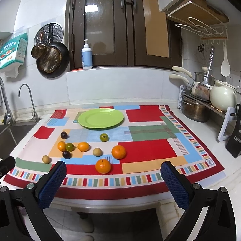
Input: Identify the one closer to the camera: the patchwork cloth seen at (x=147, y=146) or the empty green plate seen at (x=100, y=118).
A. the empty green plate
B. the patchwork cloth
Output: B
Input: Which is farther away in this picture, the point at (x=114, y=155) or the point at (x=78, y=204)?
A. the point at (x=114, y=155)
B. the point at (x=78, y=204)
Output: A
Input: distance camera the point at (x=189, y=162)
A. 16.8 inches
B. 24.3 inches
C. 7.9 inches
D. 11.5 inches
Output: D
